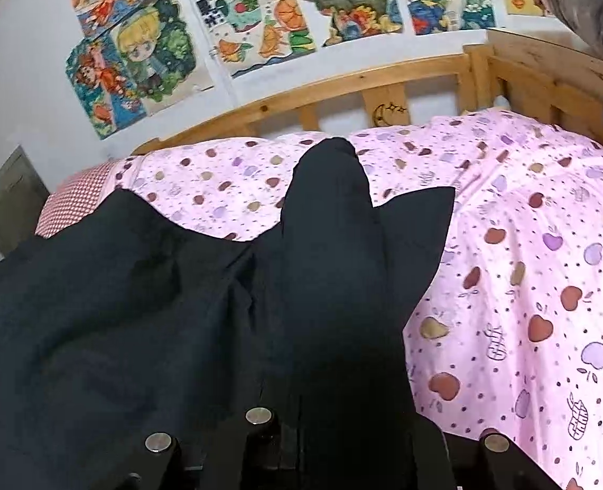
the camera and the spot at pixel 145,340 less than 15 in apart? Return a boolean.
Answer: true
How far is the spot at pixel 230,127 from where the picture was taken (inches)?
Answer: It's roughly 35.9 in from the lens.
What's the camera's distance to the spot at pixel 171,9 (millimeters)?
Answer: It's 736 mm away.
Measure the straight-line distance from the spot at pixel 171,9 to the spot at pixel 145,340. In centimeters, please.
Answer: roughly 100.6 cm
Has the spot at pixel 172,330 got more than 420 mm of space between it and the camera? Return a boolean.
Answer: false
